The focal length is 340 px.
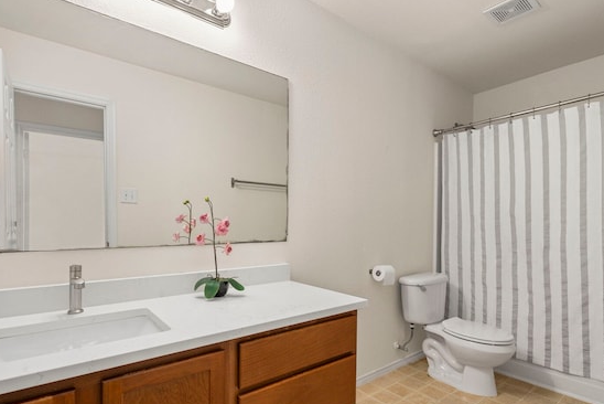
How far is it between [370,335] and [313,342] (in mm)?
1259

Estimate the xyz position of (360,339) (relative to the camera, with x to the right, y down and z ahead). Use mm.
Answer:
(390, 914, 2248)

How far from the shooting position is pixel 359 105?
227 cm

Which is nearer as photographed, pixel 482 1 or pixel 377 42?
pixel 482 1

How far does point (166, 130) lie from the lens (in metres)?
1.46

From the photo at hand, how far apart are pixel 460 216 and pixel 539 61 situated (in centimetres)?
131

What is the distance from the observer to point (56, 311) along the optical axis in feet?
3.68

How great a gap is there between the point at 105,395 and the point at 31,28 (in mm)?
1221

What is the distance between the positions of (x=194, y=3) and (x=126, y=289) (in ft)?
4.13

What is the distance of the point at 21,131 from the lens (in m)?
1.12

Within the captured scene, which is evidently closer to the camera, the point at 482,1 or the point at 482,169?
the point at 482,1

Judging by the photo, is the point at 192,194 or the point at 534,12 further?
the point at 534,12

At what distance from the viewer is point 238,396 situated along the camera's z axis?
996 millimetres

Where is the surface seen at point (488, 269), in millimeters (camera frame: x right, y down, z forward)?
(1375, 504, 2560)

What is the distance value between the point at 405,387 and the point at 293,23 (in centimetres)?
236

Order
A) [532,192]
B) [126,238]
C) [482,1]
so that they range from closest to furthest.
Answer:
[126,238]
[482,1]
[532,192]

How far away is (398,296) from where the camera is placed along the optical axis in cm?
255

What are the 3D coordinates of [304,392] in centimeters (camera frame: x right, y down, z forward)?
(1, 66, 116)

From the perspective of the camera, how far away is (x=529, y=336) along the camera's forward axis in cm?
236

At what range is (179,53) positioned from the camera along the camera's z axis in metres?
1.50

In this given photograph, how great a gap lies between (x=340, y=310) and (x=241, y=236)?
0.63 meters

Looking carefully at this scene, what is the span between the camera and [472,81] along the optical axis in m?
3.09

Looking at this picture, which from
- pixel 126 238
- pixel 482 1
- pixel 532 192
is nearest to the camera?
pixel 126 238
